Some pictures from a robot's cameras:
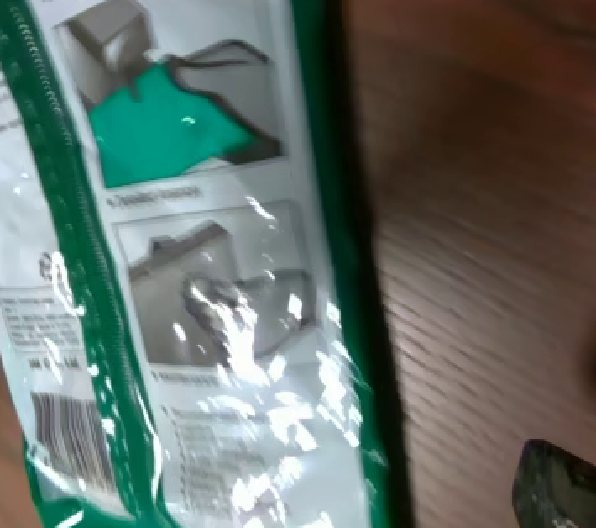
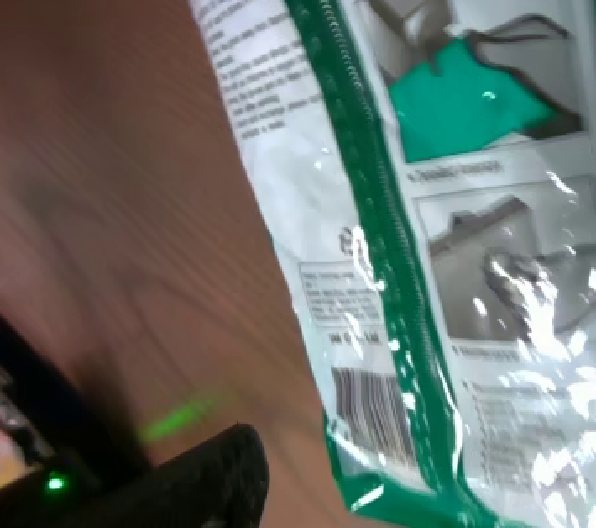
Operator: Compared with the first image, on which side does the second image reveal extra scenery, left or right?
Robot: Left.
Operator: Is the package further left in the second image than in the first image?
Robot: No.
